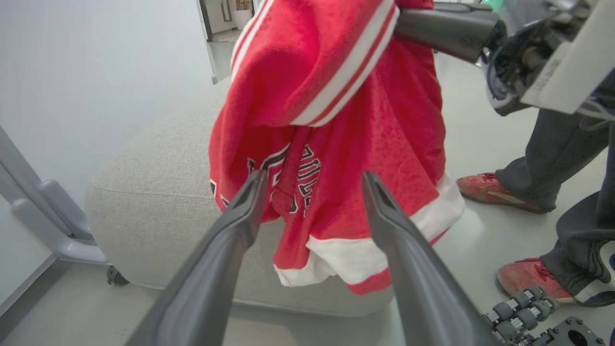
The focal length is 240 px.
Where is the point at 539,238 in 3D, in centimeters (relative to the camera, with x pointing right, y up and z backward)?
(63.0, -19.8, -60.8)

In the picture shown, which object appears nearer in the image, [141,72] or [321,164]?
[321,164]

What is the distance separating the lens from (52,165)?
1.779ft

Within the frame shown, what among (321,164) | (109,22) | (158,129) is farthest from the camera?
(109,22)

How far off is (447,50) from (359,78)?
0.070 meters

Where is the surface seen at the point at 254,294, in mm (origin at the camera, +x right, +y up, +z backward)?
(-85, -208, -377)

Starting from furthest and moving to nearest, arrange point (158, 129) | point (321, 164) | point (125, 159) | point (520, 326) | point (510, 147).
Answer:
point (510, 147)
point (158, 129)
point (125, 159)
point (520, 326)
point (321, 164)

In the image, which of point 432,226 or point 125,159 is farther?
point 125,159

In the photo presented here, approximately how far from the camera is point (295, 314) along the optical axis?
481 mm

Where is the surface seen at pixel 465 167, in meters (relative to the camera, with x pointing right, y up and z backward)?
(0.609, -0.006, -0.895)

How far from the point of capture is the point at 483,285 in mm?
513

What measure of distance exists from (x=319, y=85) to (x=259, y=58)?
0.084 ft

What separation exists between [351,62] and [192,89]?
1.212 metres

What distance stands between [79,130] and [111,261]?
41.8 cm

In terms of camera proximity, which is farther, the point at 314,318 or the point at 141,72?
the point at 141,72

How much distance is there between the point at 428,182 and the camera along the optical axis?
0.506ft

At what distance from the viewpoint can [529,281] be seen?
18.56 inches

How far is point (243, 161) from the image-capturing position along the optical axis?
12.6 centimetres

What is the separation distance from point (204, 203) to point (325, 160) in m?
0.244

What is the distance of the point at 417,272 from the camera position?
0.063 meters

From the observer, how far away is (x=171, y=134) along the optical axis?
0.429 m

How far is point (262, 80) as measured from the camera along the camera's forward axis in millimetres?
97

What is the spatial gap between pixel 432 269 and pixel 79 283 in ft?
2.685
